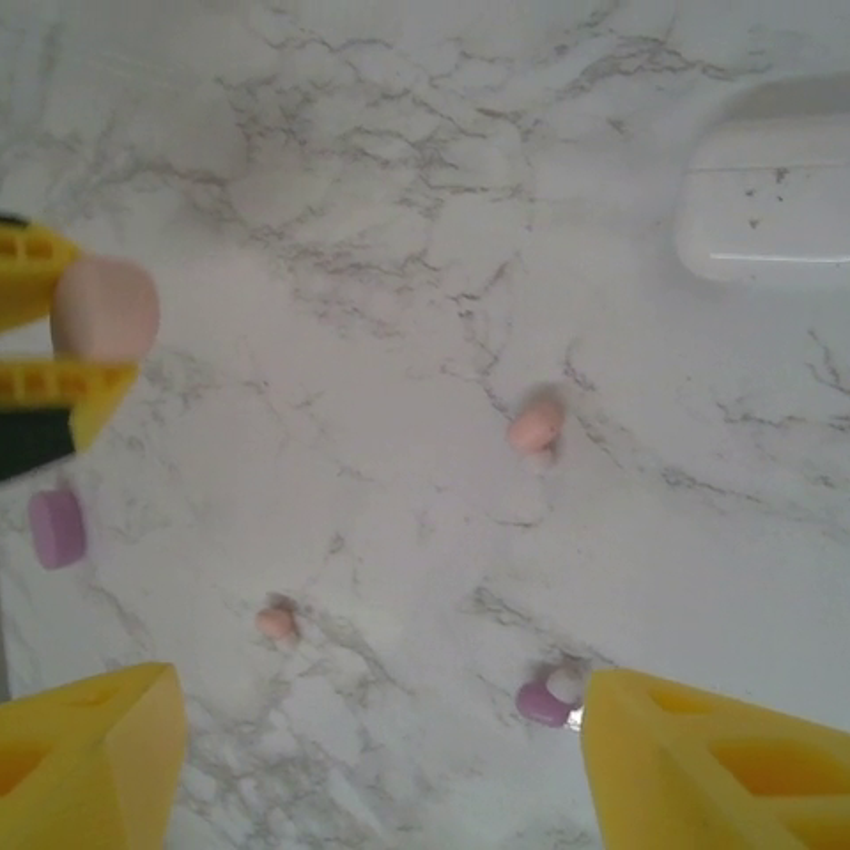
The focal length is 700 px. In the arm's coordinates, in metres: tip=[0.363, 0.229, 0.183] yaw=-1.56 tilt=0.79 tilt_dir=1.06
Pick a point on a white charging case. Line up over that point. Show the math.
White charging case: pixel (803, 197)
Where the gripper would land: (741, 506)
Gap right in the image ≈ 0.018 m
Gap up in the image ≈ 0.089 m
Image right, in the arm's axes = (cos(yaw), sin(yaw)) = (cos(-1.56), sin(-1.56)) = (0.011, -1.000)
Image up, in the arm's axes = (-sin(yaw), cos(yaw)) = (1.000, 0.011)
Move = gap right × image right + gap up × image up = 0.018 × (0.011, -1.000) + 0.089 × (1.000, 0.011) = (0.089, -0.017) m
New position = tip + move = (0.363, 0.229) + (0.089, -0.017) = (0.452, 0.212) m
Length of the move = √(0.089² + (-0.017)²) = 0.091 m
Lined up before moving (within 0.02 m)? 0.091 ≥ 0.02, so no
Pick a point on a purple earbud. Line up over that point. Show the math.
Purple earbud: pixel (542, 700)
Where the gripper would land: (741, 506)
Gap right in the image ≈ -0.064 m
Gap up in the image ≈ -0.082 m
Image right, in the arm's axes = (cos(yaw), sin(yaw)) = (cos(-1.56), sin(-1.56)) = (0.011, -1.000)
Image up, in the arm's axes = (-sin(yaw), cos(yaw)) = (1.000, 0.011)
Move = gap right × image right + gap up × image up = -0.064 × (0.011, -1.000) + (-0.082) × (1.000, 0.011) = (-0.083, 0.063) m
New position = tip + move = (0.363, 0.229) + (-0.083, 0.063) = (0.280, 0.292) m
Length of the move = √((-0.083)² + 0.063²) = 0.104 m
Lined up before moving (within 0.02 m)? 0.104 ≥ 0.02, so no
